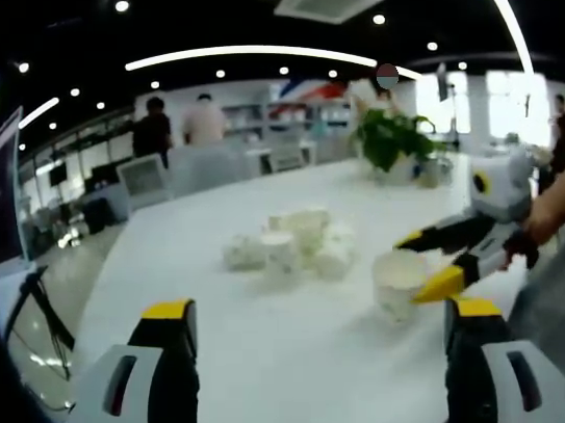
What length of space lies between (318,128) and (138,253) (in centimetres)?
496.2

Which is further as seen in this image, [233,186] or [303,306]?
[233,186]

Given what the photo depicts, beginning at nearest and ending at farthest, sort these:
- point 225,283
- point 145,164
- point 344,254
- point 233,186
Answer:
point 344,254
point 225,283
point 233,186
point 145,164

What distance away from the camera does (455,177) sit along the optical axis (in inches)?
31.12

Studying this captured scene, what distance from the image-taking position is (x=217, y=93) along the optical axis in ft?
14.873

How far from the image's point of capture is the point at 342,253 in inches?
12.80

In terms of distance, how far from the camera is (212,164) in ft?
3.661

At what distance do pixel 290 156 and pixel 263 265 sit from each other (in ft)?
9.188

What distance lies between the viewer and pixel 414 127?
2.171 feet

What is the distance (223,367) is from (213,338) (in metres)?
0.051

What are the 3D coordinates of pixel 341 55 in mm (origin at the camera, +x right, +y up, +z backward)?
(1084, 3170, -3566)

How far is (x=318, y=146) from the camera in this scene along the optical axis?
10.841 ft

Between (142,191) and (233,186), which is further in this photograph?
(142,191)

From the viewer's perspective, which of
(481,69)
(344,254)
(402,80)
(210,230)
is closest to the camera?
(344,254)

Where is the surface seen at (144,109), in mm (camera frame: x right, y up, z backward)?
(-3240, 2233, -3928)

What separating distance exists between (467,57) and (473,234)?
5153 millimetres

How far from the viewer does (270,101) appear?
5.032 meters

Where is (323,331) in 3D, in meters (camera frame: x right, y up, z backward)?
(0.046, -0.150, -0.245)

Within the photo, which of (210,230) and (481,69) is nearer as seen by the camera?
(210,230)

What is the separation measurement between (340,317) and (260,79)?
5.704 m

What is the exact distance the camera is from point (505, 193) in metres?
0.133

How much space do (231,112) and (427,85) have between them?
199.26 inches

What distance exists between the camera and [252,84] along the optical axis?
477.3cm
